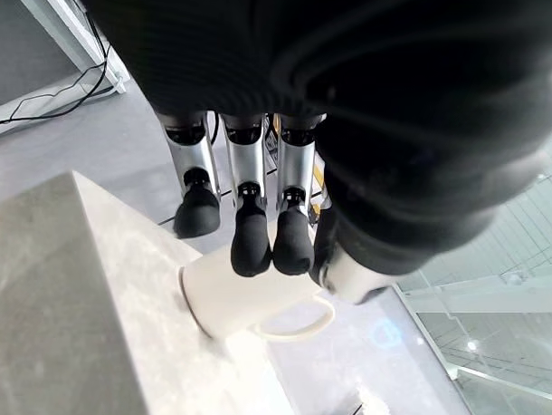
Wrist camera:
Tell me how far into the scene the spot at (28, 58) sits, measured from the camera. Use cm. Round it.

Around 75 centimetres

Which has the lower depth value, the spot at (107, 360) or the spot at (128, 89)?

The spot at (107, 360)

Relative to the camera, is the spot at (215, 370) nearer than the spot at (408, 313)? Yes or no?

Yes

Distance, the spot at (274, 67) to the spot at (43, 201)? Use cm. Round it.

Around 21 centimetres

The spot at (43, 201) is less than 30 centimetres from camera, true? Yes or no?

Yes

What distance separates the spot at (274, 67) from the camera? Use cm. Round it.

Around 6 centimetres

